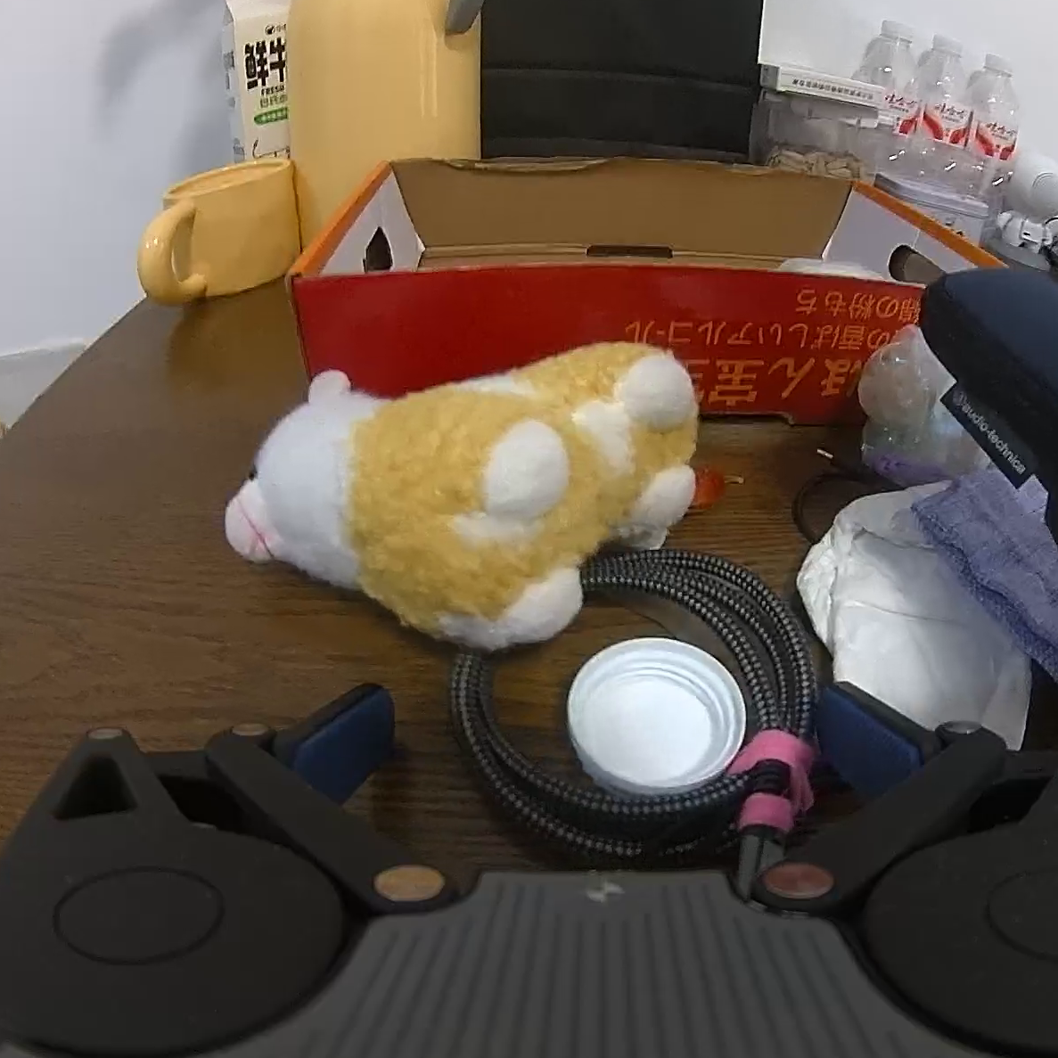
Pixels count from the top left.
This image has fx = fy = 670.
How wide is the plush toy at 455,503 where the fingers would close on it in inches? Answer: 2.3 in
In this picture, how far from the camera is the yellow mug at 226,229 in inches? Answer: 13.7 in
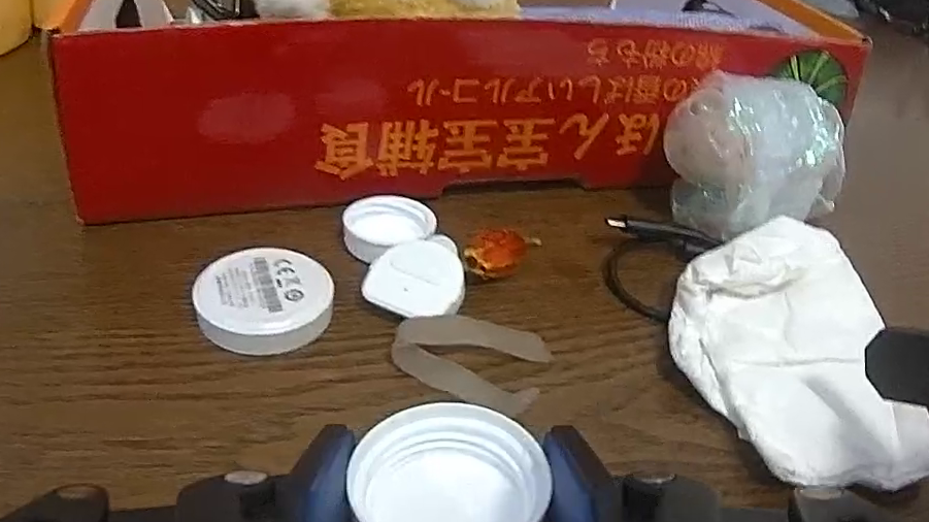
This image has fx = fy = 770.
How wide is the round white lid at 259,303 where the fingers would close on it in inches? Answer: 1.6 in
In this picture, how far from the camera is the white cap at 448,485 in inches? Answer: 5.8 in
